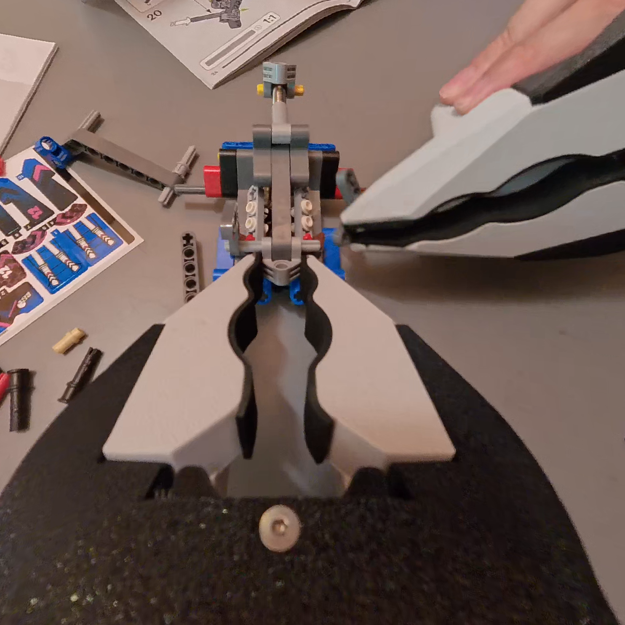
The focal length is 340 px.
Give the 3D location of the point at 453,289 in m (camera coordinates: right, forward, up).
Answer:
(0.071, 0.184, 0.013)

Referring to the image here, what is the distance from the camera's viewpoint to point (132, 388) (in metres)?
0.074

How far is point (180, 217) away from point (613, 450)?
9.18 inches

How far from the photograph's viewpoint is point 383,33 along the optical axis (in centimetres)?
23.8

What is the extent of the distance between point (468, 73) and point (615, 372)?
0.159 metres

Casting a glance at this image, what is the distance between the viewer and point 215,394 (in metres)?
0.075

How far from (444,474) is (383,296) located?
117 mm

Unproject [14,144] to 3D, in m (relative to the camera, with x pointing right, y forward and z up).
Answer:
(-0.162, 0.164, 0.091)

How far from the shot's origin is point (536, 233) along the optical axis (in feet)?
0.441

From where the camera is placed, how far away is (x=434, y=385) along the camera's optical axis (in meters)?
0.082

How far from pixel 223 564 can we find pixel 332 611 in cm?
1.5

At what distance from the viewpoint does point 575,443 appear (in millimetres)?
170

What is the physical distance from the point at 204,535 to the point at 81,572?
0.64 inches

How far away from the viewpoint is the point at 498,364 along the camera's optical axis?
0.575 ft

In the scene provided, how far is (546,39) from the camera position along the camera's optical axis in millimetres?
109

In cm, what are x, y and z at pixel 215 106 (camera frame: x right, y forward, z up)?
(-6.0, 19.4, 12.6)

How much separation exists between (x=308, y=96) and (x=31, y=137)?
162mm

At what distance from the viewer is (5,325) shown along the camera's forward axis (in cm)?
13.8
